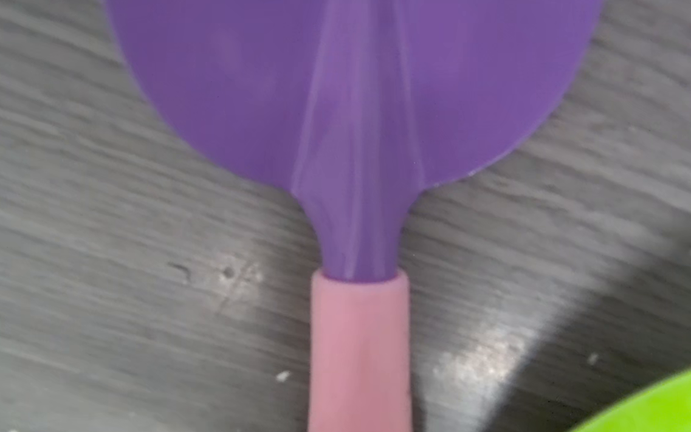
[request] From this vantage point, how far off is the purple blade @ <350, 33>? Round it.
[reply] about 0.07m
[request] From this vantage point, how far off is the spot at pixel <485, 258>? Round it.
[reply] about 0.08m
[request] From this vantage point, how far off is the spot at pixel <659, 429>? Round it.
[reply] about 0.08m
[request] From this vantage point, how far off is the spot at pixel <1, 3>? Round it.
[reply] about 0.07m
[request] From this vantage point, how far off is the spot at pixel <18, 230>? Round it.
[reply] about 0.08m
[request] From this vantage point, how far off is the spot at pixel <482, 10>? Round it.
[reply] about 0.07m
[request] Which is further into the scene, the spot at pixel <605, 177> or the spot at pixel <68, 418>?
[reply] the spot at pixel <68, 418>
